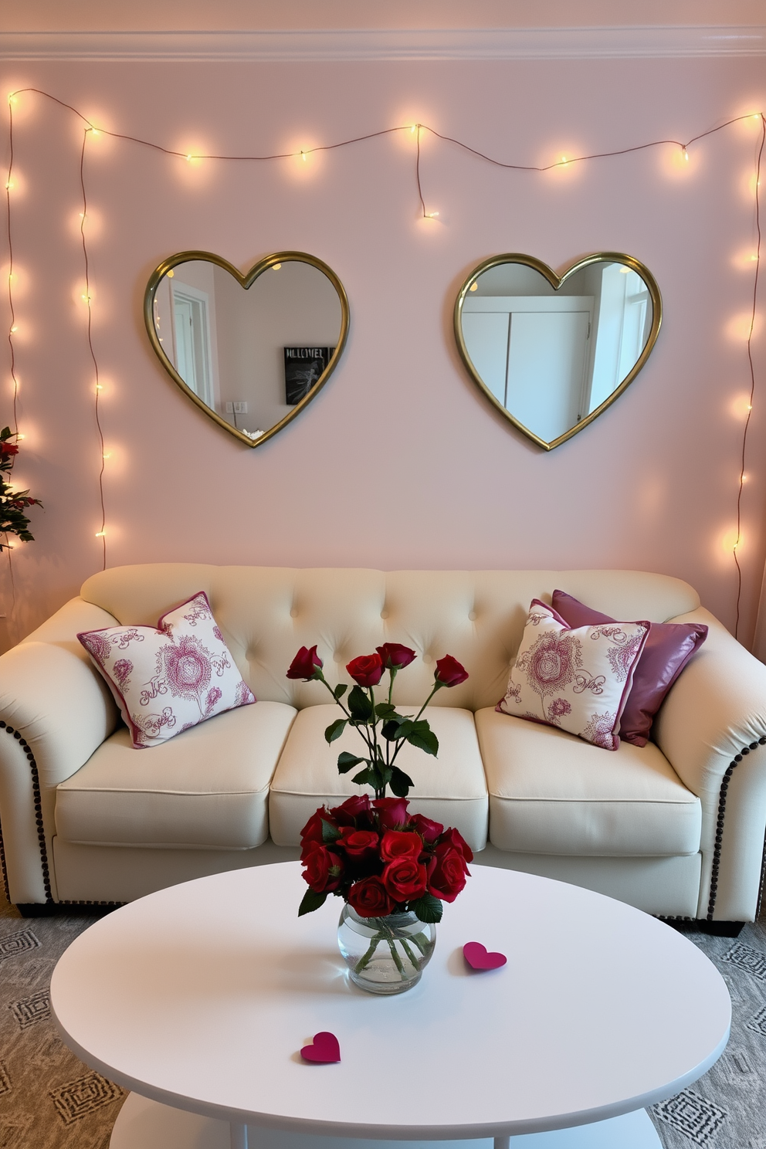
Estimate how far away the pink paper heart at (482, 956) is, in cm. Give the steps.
Edges: (464, 944), (504, 964)
True size ≈ 8.0 cm
Size in the image = √((504 - 464)² + (964 - 944)²) = 45 px
Focal length ≈ 790 px
Distance = focal length · true size / size in the image = 790 · 8.0 / 45 = 140.4 cm
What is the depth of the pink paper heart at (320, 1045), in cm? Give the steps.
Edges: (299, 1051), (340, 1051)
True size ≈ 6.2 cm
Size in the image = 340 - 299 = 41 px
Distance = focal length · true size / size in the image = 790 · 6.2 / 41 = 119.5 cm
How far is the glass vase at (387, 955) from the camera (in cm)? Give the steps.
Edges: (337, 937), (436, 937)
True size ≈ 16.6 cm
Size in the image = 436 - 337 = 99 px
Distance = focal length · true size / size in the image = 790 · 16.6 / 99 = 132.5 cm
